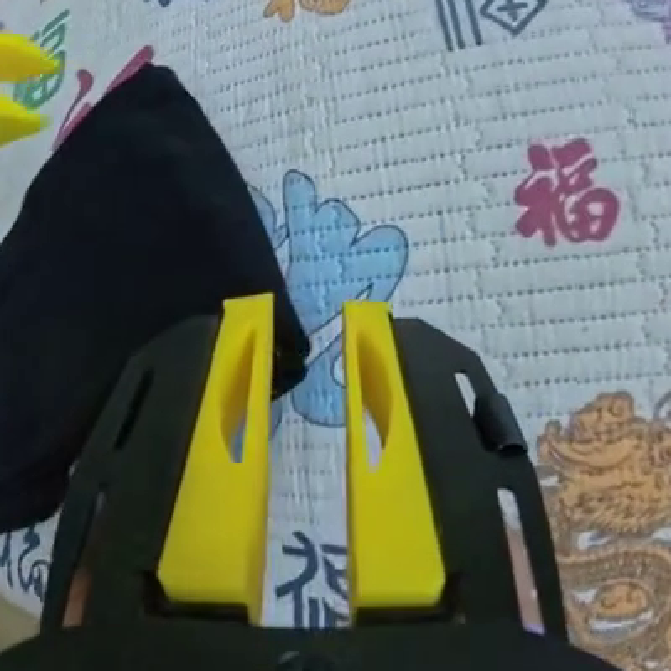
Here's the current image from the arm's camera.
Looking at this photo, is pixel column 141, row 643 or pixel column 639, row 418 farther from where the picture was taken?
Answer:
Pixel column 639, row 418.
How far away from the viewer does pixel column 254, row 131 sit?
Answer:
22.6 centimeters.
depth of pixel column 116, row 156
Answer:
25.1 centimeters.
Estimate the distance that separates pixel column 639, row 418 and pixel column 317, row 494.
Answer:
14.7 centimeters.
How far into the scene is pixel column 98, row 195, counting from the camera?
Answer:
25.8 centimeters.
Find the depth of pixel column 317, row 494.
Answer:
21.8 centimeters.
